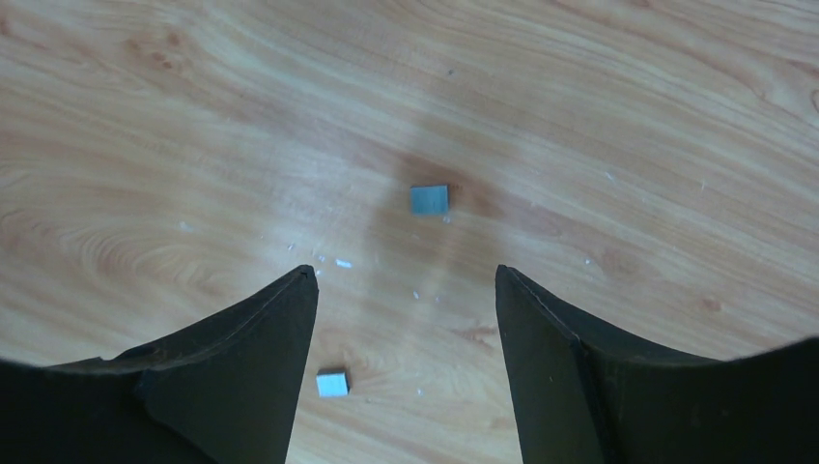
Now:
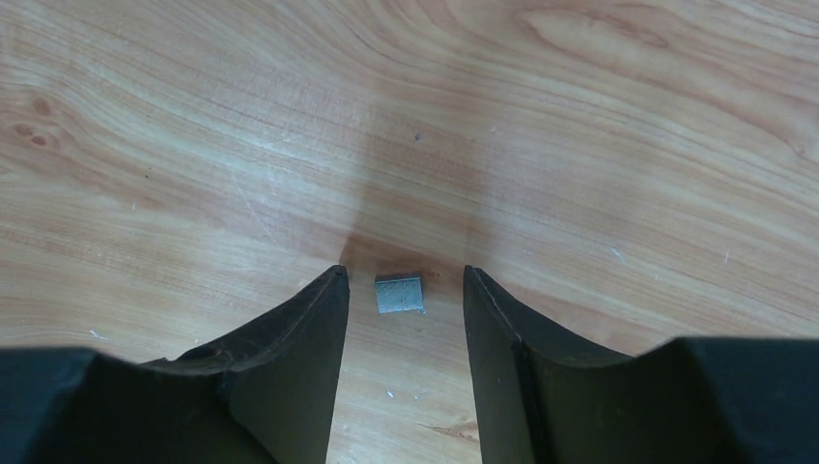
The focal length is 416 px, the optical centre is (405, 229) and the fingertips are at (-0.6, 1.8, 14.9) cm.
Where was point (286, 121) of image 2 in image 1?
[351, 55]
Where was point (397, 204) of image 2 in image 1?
[431, 126]
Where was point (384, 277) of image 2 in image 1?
[417, 187]
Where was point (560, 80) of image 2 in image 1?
[563, 30]
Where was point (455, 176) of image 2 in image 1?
[478, 105]
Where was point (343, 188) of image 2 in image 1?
[390, 110]
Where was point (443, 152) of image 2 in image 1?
[470, 85]
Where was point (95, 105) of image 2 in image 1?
[211, 39]
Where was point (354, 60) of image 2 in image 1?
[405, 10]
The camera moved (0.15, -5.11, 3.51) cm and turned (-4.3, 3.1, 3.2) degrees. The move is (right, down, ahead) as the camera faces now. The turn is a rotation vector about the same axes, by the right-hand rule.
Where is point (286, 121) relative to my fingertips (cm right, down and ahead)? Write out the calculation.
Match in image 1: (351, 55)
Lens distortion: small
With the camera's turn undone = (351, 55) rotated by (4.3, -3.1, -3.2) degrees = (315, 19)
Shift in y = 19 - 121 = -102 px
Pixels from centre = 19 - 229 = -210 px
Depth = (focal length × move down - pixels from centre × move ahead) / shift = (416 × (-5.11) - (-210) × 3.51) / (-102) = (-2125.76 - (-737.1)) / (-102) = -1388.66 / (-102) = 13.6 cm
Right of the camera = (x - centre x) × depth / focal length = (286 - 405) × 13.6 / 416 = -3.9 cm
Down from the camera = (y - centre y) × depth / focal length = (121 - 229) × 13.6 / 416 = -3.5 cm
From the fingertips = (right, down, depth) - fingertips = (-3.9, -3.5, 13.6) - (-0.6, 1.8, 14.9) = (-3.3, -5.3, -1.3) cm
Would the fingertips close on that exact spot? no
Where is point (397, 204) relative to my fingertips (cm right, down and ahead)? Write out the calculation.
Match in image 1: (431, 126)
Lens distortion: small
With the camera's turn undone = (431, 126) rotated by (4.3, -3.1, -3.2) degrees = (402, 92)
Shift in y = 92 - 204 = -112 px
Pixels from centre = 92 - 229 = -137 px
Depth = (focal length × move down - pixels from centre × move ahead) / shift = (416 × (-5.11) - (-137) × 3.51) / (-112) = (-2125.76 - (-480.87)) / (-112) = -1644.89 / (-112) = 14.7 cm
Right of the camera = (x - centre x) × depth / focal length = (397 - 405) × 14.7 / 416 = -0.3 cm
Down from the camera = (y - centre y) × depth / focal length = (204 - 229) × 14.7 / 416 = -0.9 cm
From the fingertips = (right, down, depth) - fingertips = (-0.3, -0.9, 14.7) - (-0.6, 1.8, 14.9) = (0.3, -2.7, -0.2) cm
Would the fingertips close on that exact spot? no
